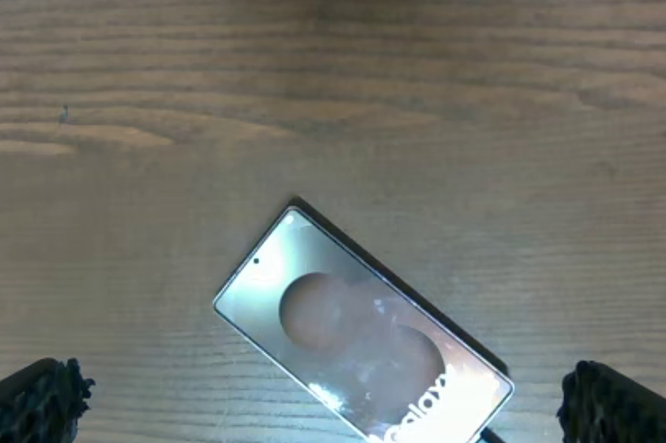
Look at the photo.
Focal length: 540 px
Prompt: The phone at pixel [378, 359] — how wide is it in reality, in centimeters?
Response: Probably around 8.0 cm.

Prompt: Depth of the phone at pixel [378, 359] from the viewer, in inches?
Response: About 11.9 in from the camera.

